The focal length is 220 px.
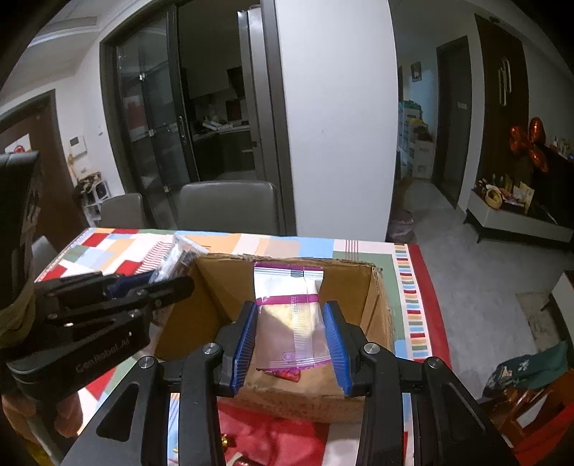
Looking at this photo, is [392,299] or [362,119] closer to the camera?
[392,299]

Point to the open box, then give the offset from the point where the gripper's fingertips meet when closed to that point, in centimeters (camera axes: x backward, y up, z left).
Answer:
(376,322), offset (-7.7, -4.1, -8.8)

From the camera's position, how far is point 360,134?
1.030 meters

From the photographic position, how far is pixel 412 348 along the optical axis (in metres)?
0.283

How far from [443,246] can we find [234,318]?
1.889 meters

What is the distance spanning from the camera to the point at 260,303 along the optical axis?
12.1 cm

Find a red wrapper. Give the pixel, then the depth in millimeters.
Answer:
[285, 375], 272 millimeters

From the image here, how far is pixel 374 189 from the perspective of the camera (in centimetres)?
120.3

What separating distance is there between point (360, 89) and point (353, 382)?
1220 millimetres

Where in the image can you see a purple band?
(288, 300)

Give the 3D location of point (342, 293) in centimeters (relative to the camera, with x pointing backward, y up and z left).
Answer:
(-26.1, -5.6, -6.4)

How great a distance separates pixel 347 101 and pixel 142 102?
153.1 centimetres

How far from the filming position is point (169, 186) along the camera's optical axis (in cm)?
161.6

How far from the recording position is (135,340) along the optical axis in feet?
0.255

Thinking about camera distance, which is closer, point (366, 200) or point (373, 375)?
point (373, 375)

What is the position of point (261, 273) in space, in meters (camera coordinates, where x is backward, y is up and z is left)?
(-0.133, -0.016, 0.017)

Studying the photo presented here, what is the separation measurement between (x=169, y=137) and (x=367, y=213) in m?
1.529

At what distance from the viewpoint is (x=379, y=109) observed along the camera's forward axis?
919mm

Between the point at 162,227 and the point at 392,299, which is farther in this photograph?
the point at 162,227

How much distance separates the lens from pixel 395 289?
0.389 metres
